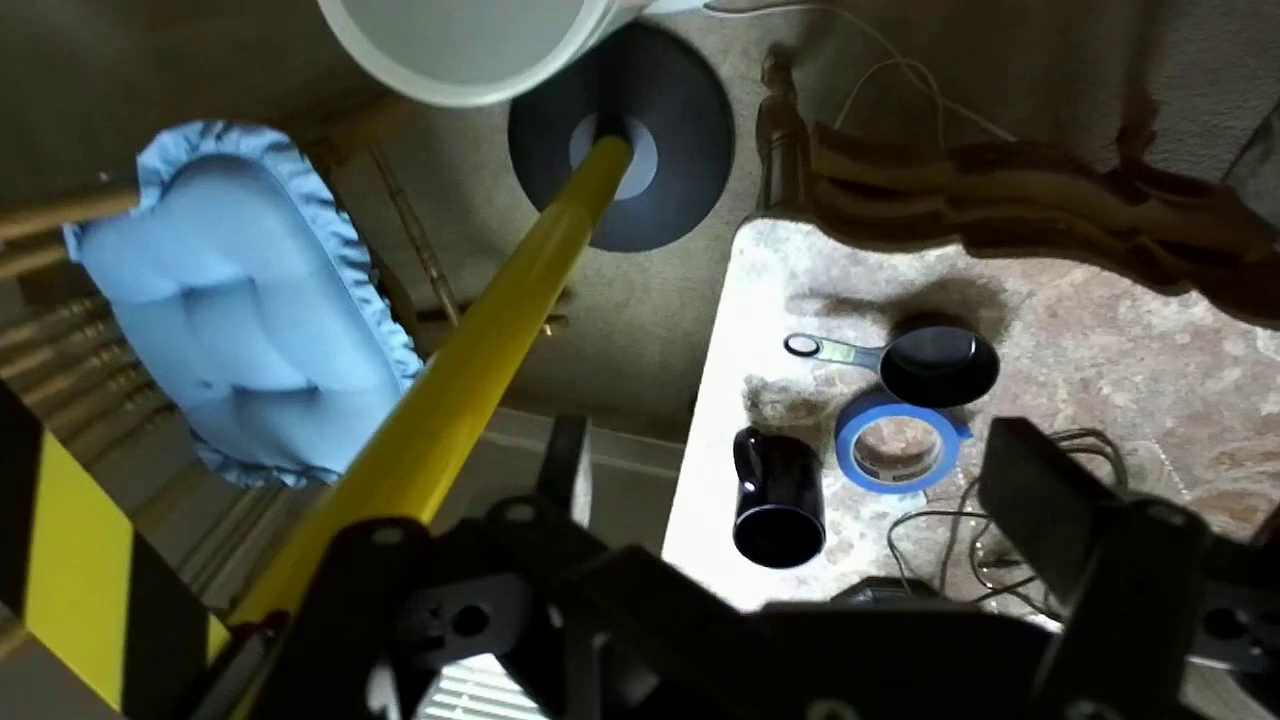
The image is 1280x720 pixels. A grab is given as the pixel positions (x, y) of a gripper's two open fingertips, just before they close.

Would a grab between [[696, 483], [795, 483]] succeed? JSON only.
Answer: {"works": false, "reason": "finger_hits_object"}

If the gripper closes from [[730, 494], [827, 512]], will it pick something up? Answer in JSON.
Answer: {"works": true}

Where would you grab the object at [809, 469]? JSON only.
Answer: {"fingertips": [[730, 499], [830, 504]]}

